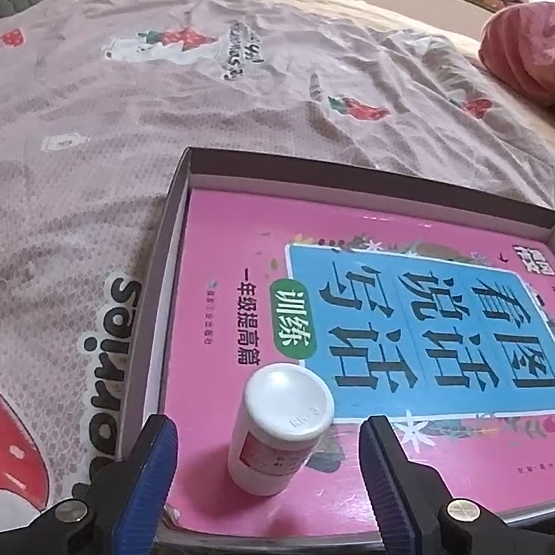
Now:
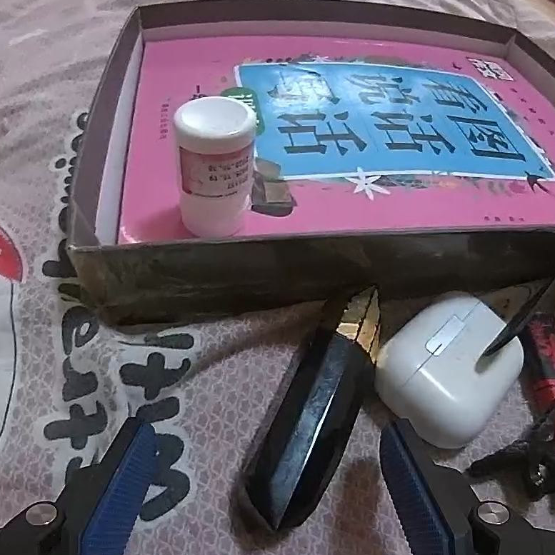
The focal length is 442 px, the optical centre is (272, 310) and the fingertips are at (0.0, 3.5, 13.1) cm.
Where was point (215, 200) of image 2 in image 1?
[273, 477]
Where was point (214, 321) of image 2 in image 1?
out of view
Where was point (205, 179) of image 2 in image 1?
[269, 463]
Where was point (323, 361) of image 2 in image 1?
out of view
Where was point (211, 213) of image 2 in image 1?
[265, 482]
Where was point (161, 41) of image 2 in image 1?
[207, 190]
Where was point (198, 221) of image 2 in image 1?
[249, 482]
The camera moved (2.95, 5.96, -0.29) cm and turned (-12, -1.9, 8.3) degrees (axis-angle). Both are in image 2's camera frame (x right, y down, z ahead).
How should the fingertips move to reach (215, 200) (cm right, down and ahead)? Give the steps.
In image 1: (273, 477)
Lens distortion: small
Corrected for the turn = (273, 477) rotated by (12, 1.9, -8.3) degrees = (304, 375)
Shift in y = 375 - 200 = 175 px
Pixels from centre = 375 - 310 = 65 px
Depth = (focal length × move down - pixels from centre × move ahead) / shift = (442 × 5.96 - 65 × (-0.29)) / 175 = (2634.32 - (-18.85)) / 175 = 2653.17 / 175 = 15.2 cm
Right of the camera ≈ -2.0 cm
Down from the camera ≈ -3.9 cm
From the fingertips = (right, down, depth) - fingertips = (-2.0, -3.9, 15.2) - (0.0, 3.5, 13.1) = (-2.0, -7.4, 2.1) cm
Would the fingertips close on that exact spot? no
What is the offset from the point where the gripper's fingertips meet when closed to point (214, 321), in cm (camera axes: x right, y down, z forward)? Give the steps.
In image 1: out of view, so can't triangulate
Depth ≈ 14.6 cm
Right of the camera = (x - centre x) × depth / focal length = (214 - 272) × 14.6 / 442 = -1.9 cm
Down from the camera = (y - centre y) × depth / focal length = (321 - 310) × 14.6 / 442 = 0.4 cm
From the fingertips = (right, down, depth) - fingertips = (-1.9, 0.4, 14.6) - (0.0, 3.5, 13.1) = (-1.9, -3.1, 1.5) cm
Would the fingertips close on that exact spot? no
